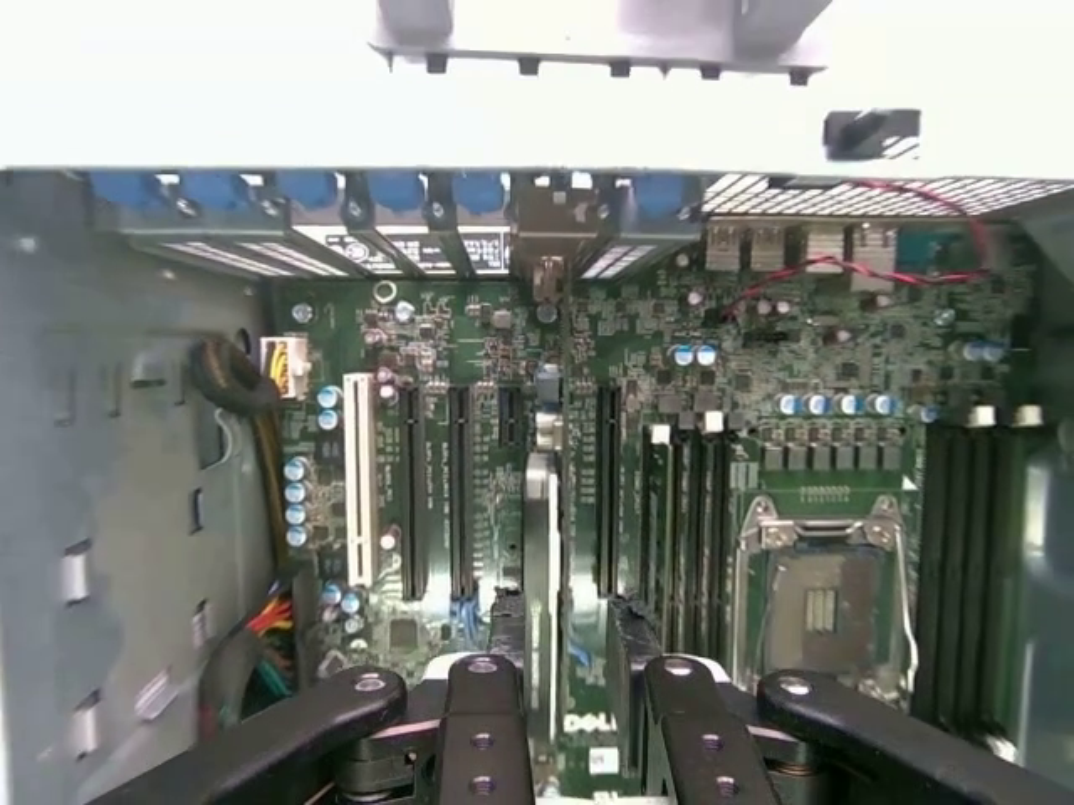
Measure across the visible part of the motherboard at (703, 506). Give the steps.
Actual span: about 27.4 cm
Endpoints: (296, 558), (925, 479)
Span in pixels = sqrt((925 - 296)^2 + (558 - 479)^2) = 634 px
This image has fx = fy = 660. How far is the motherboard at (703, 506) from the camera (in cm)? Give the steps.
Distance = focal length * actual span / span in pixels = 660 * 27.4 / 634 = 28.5 cm
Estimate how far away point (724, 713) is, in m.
0.09
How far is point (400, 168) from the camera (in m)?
0.12
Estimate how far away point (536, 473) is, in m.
0.21
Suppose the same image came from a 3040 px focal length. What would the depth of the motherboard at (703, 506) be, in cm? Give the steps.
Distance = focal length * actual span / span in pixels = 3040 * 27.4 / 634 = 131.4 cm
